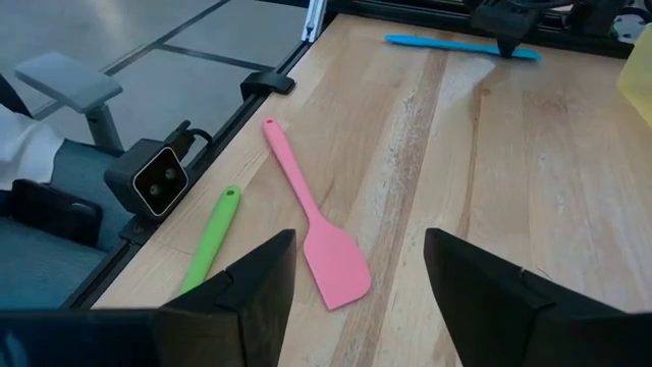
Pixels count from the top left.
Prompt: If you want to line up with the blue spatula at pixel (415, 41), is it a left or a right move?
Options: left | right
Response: right

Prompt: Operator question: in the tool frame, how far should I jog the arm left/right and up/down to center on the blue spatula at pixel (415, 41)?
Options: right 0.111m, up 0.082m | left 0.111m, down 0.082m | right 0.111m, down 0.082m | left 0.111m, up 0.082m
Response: right 0.111m, up 0.082m

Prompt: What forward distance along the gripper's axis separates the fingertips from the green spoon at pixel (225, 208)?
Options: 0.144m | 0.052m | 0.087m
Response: 0.144m

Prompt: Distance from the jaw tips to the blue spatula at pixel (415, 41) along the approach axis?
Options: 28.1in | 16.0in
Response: 16.0in

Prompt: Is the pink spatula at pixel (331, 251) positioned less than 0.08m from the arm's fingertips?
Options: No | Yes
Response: No

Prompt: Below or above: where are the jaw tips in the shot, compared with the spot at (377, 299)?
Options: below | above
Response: above

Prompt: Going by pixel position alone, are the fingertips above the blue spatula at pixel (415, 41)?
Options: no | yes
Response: no

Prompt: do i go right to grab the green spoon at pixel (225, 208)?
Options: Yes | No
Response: No

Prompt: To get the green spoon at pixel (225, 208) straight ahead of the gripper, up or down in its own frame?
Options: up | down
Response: down

